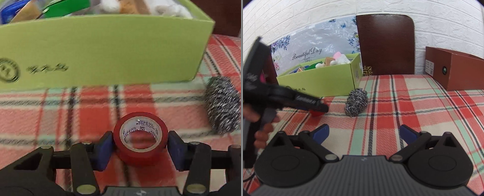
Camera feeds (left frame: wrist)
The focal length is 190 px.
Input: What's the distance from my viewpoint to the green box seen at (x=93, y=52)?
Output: Approx. 18.1 cm.
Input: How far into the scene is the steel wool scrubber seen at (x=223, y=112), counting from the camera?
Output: Approx. 17.1 cm.
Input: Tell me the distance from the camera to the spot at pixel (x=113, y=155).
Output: Approx. 16.1 cm.
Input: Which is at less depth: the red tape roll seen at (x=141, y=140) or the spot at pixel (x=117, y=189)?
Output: The spot at pixel (x=117, y=189).
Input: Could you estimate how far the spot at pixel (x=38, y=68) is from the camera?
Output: Approx. 18.6 cm.
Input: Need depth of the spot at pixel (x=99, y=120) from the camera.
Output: Approx. 18.6 cm.
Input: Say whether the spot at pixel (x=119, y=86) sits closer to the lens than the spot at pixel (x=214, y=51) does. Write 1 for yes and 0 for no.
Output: 1
